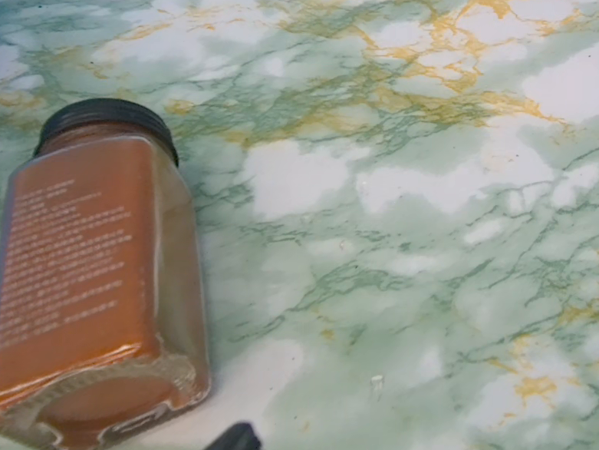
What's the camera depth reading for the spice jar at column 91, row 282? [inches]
6.9 in
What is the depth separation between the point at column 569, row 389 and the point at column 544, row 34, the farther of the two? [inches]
3.9 in
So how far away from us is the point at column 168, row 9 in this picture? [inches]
13.2 in
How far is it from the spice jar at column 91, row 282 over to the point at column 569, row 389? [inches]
5.7 in
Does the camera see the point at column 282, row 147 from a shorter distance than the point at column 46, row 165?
No
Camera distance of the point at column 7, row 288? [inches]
7.2 in
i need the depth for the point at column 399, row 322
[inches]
7.5 in
